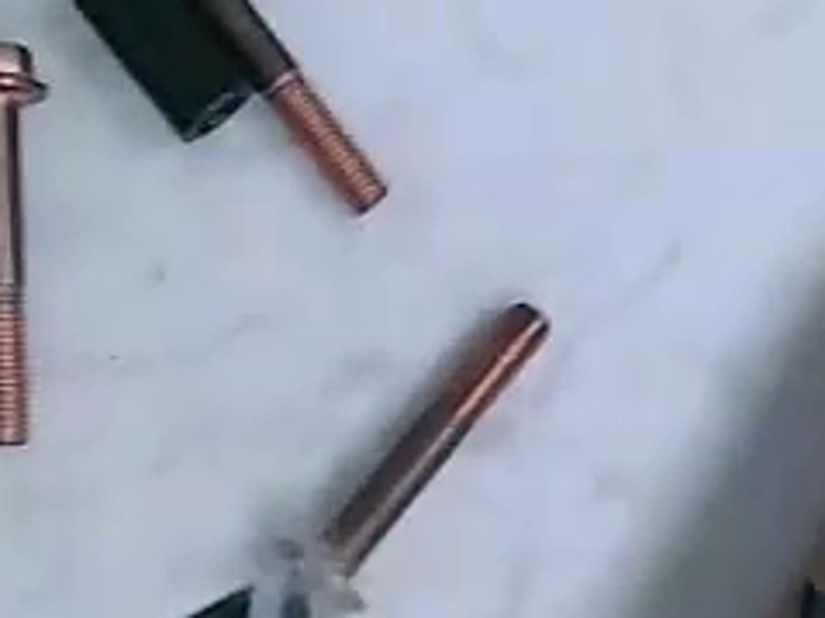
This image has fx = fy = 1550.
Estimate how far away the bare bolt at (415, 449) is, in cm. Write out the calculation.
True size ≈ 6.1 cm
Opposite edges: (329, 554), (534, 307)
Size in pixels = sqrt((534 - 329)^2 + (554 - 307)^2) = 321 px
Distance from the camera = focal length * true size / size in pixels = 1550 * 6.1 / 321 = 29.5 cm
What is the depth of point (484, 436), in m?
0.301
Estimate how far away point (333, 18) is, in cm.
30.7
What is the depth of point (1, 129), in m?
0.286
